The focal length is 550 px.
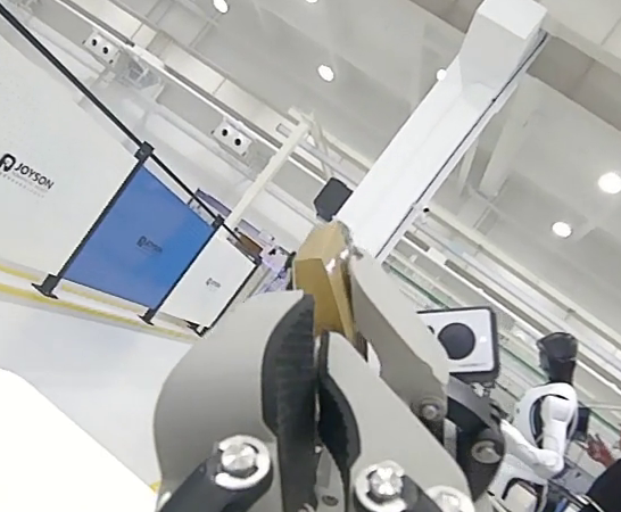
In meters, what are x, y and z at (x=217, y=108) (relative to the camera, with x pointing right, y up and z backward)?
(-1.033, 1.625, -6.449)

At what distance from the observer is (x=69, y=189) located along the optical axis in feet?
10.814

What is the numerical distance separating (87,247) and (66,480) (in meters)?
3.388

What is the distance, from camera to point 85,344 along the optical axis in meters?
3.104

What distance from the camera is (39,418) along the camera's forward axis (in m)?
0.616

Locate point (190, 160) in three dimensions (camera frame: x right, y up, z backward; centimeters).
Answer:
(-135.8, 105.7, -646.6)

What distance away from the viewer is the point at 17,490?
467 mm

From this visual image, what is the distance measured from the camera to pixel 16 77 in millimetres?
2619

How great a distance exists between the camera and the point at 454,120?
3.807 metres

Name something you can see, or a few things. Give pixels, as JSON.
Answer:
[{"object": "lock", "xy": [325, 272]}]

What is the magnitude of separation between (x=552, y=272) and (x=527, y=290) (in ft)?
1.150

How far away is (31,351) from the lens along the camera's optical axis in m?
2.494

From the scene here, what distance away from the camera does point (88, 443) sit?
639 millimetres
